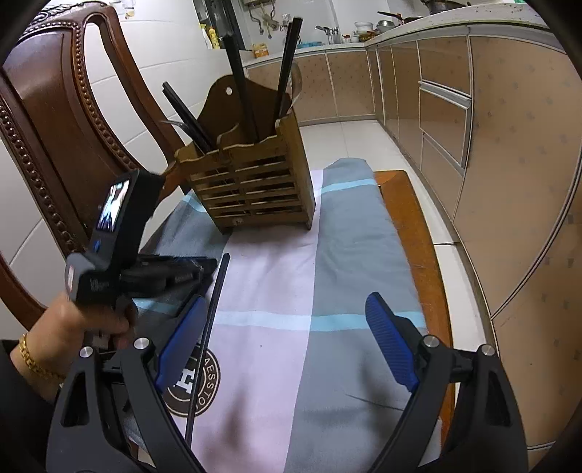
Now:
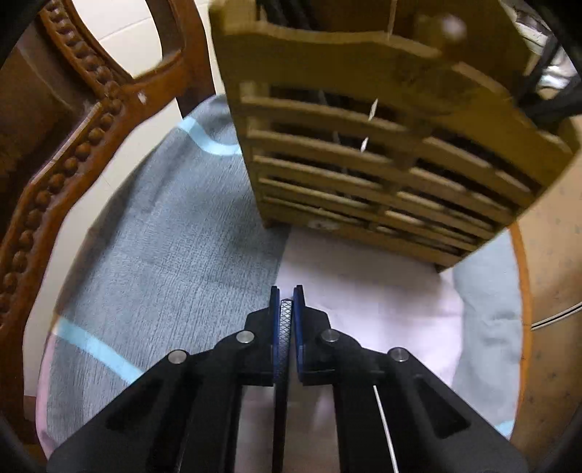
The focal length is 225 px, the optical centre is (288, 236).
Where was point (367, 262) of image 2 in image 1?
[263, 233]
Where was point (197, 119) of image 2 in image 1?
[191, 195]
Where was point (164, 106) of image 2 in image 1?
[174, 190]
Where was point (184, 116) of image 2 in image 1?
[185, 195]
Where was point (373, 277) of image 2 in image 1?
[265, 238]
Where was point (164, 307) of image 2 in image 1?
hidden
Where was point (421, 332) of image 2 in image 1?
[290, 255]
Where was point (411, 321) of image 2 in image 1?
[285, 251]
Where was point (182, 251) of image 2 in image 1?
[186, 252]
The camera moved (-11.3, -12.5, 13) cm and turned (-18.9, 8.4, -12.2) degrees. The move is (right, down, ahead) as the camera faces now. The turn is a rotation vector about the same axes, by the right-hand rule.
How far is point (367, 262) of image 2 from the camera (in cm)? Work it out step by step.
Same point in image 1: (263, 233)
Lens distortion: small
Without the rotation = (263, 233) rotated by (18.9, -8.4, 12.2) degrees = (236, 145)
Disparity in x = 236 − 367 = -131 px
Pixels from centre = 236 − 288 = -52 px
Depth = (focal length × move right − pixels from centre × move ahead) / disparity = (225 × (-11.3) − (-52) × 13) / (-131) = (-2542.5 − (-676)) / (-131) = -1866.5 / (-131) = 14.2 cm
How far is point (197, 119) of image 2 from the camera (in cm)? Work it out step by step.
Same point in image 1: (191, 195)
Lens distortion: too large to triangulate
Depth by eye ≈ 18.3 cm
